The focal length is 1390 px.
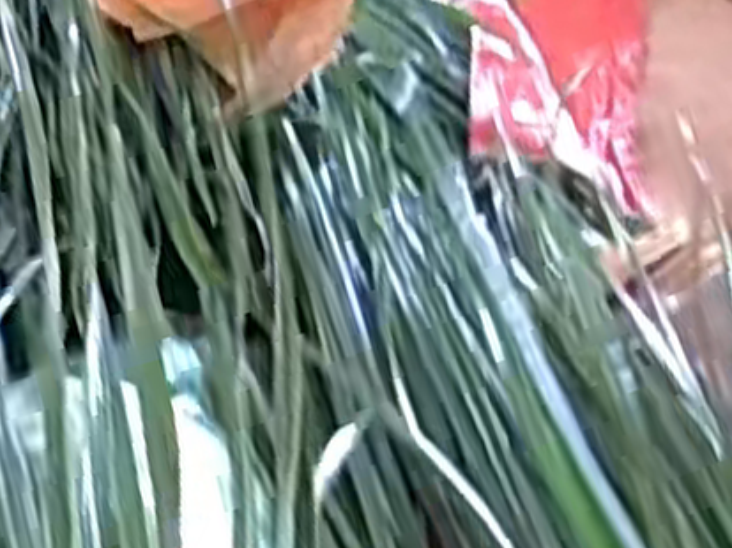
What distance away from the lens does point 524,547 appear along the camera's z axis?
0.607 m

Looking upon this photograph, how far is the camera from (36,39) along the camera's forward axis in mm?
757

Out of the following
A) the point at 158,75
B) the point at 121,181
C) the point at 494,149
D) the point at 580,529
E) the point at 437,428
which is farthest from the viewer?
the point at 494,149

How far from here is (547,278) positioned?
77.5 cm

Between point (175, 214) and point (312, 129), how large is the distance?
0.147 meters

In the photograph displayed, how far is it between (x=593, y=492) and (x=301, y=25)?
34.5 centimetres

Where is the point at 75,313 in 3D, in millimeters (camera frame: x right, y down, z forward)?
(-128, 18, 603)

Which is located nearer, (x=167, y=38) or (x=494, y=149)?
(x=167, y=38)

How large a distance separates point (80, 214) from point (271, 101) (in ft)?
0.452

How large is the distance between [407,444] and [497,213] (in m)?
0.233

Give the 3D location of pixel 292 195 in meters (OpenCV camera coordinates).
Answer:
(-0.040, -0.043, 0.758)

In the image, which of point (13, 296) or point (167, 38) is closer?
point (13, 296)

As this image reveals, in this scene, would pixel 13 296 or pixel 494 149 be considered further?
pixel 494 149

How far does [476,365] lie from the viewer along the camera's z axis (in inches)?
26.89

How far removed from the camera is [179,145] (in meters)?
0.740

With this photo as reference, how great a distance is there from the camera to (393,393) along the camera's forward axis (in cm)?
64.6

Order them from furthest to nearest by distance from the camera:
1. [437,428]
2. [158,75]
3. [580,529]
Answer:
[158,75] > [437,428] > [580,529]

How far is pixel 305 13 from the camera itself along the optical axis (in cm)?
80.9

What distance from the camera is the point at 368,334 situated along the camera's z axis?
673mm

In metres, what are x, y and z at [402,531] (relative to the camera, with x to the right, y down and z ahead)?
(0.015, 0.112, 0.613)

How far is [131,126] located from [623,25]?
1.819 ft

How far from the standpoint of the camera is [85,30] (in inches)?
30.44

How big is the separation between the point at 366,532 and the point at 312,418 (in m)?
0.064
